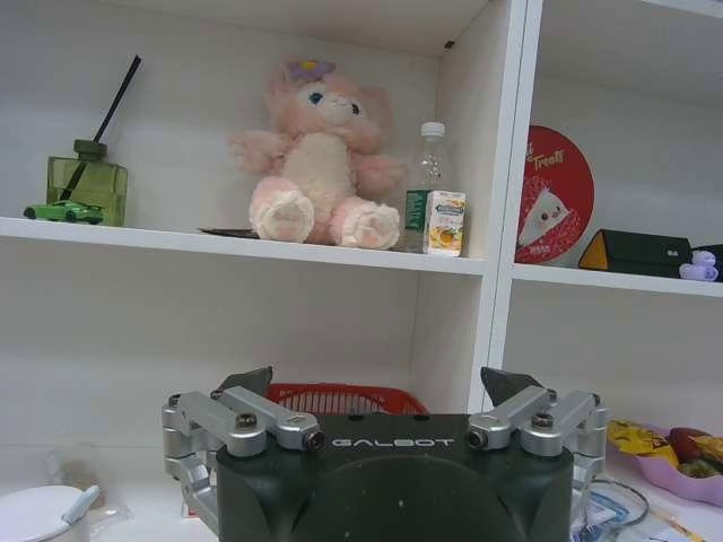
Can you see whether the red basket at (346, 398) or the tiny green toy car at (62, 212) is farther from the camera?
That's the red basket.

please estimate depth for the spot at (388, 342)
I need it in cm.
It's roughly 74.6 cm from the lens.

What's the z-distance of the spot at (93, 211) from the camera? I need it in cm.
49.0 cm or so.

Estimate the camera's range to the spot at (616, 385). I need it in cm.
Somewhere near 83.1 cm.

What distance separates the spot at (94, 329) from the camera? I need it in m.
Close to 0.667 m.

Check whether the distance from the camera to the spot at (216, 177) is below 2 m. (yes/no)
Yes

